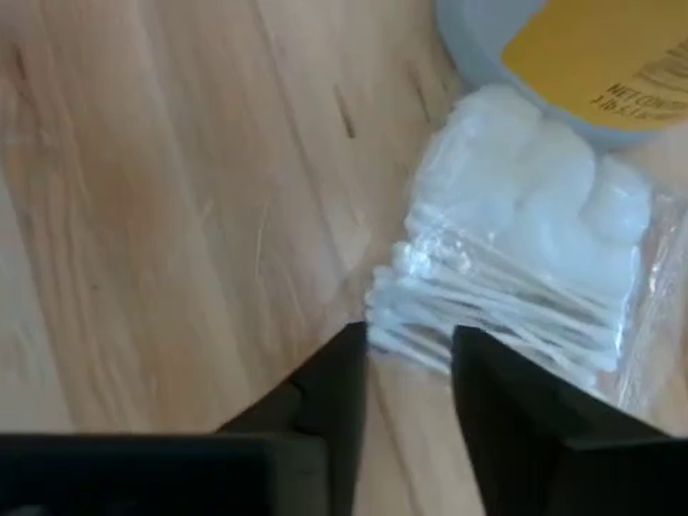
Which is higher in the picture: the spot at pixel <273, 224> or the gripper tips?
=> the spot at pixel <273, 224>
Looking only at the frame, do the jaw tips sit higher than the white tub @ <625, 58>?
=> no
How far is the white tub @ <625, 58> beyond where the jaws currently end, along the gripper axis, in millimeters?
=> 28
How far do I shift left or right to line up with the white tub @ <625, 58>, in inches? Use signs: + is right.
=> 2.1
